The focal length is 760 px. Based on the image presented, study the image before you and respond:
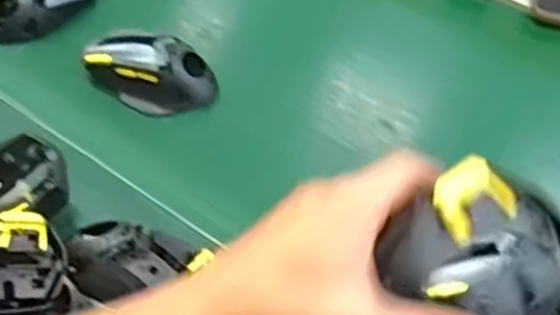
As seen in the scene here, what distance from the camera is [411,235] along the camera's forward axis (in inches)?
13.04

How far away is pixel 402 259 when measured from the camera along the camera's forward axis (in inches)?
12.90

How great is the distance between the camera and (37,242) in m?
0.46

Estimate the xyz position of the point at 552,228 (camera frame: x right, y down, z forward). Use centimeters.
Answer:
(11.2, 3.0, 34.6)

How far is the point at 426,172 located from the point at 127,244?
0.21 m

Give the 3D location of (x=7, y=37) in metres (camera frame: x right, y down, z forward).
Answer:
(-0.245, -0.108, 0.653)

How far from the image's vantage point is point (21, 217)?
1.508 feet

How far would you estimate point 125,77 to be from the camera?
2.042ft

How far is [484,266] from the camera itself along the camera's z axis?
328mm

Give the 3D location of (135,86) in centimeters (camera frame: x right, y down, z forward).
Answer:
(-12.3, -6.0, 63.3)

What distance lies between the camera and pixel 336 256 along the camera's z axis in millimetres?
310

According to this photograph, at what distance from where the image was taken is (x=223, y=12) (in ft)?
5.25

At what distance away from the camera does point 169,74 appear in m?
0.62
